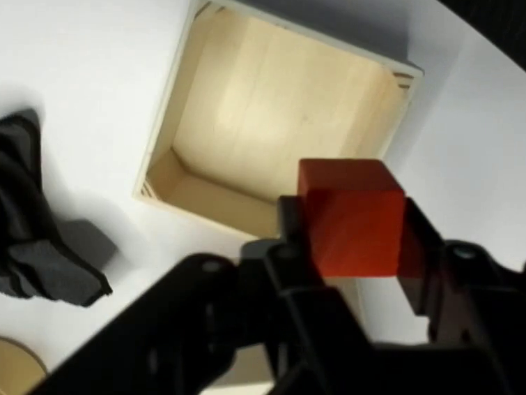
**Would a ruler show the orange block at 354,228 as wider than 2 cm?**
Yes.

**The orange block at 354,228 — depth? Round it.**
Depth: 16 cm.

